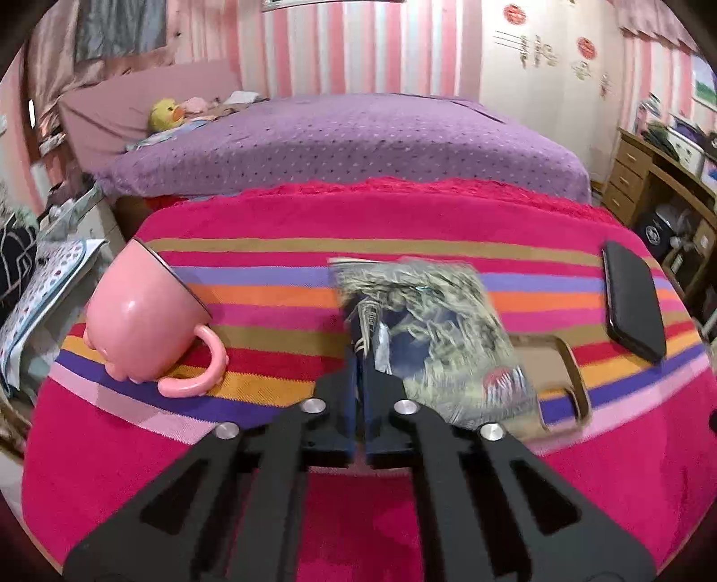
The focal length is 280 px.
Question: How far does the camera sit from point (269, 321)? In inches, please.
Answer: Around 6.9 in

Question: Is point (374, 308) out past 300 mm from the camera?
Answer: No

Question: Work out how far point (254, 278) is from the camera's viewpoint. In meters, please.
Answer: Around 0.203 m

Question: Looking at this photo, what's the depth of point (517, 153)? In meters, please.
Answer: Around 0.702 m

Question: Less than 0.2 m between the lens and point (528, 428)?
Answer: Yes

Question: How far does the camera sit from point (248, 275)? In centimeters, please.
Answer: Around 20.5 cm

